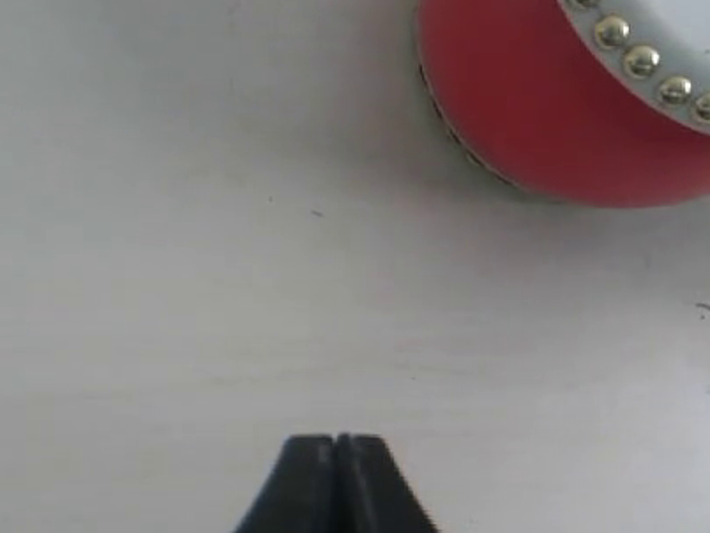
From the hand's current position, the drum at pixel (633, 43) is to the right.
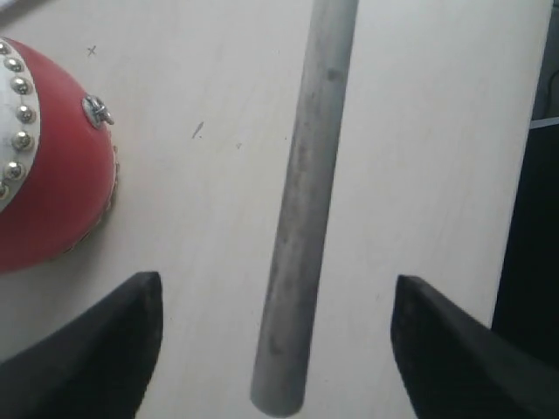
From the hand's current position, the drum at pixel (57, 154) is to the left.
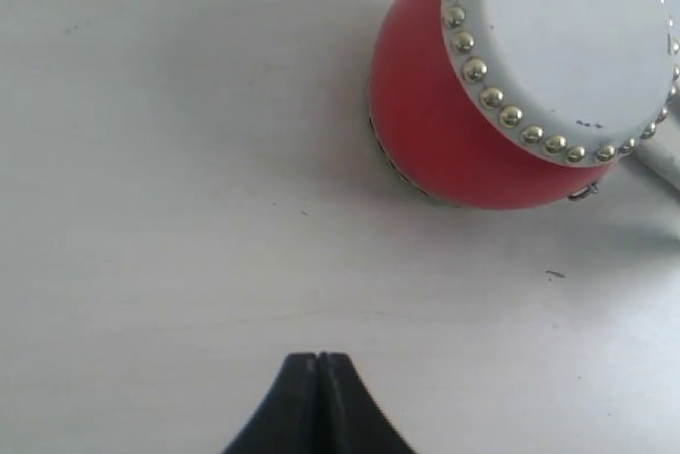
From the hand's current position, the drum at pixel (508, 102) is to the right.
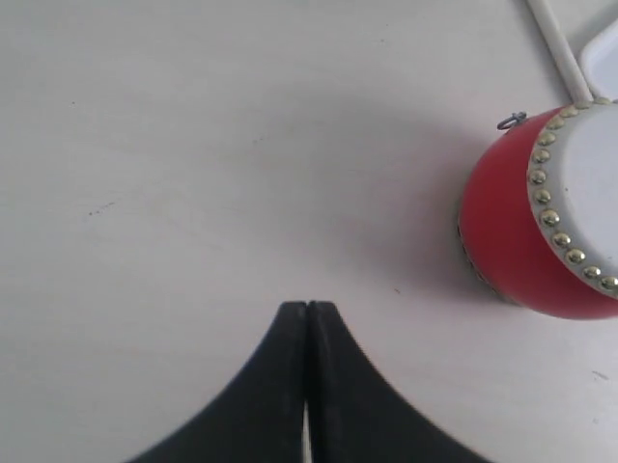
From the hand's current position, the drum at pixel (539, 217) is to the right.
